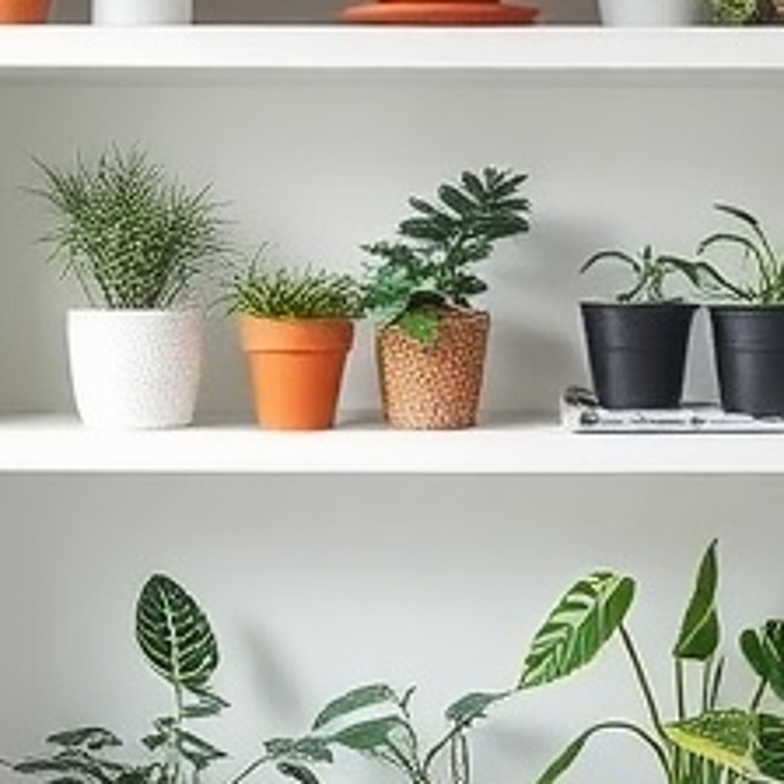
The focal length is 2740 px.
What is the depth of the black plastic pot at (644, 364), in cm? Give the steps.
Edge pixels: (580, 318), (694, 318)
Real size ≈ 9.6 cm
Apparent size = 694 − 580 = 114 px
Distance = focal length × real size / apparent size = 2740 × 9.6 / 114 = 230.7 cm
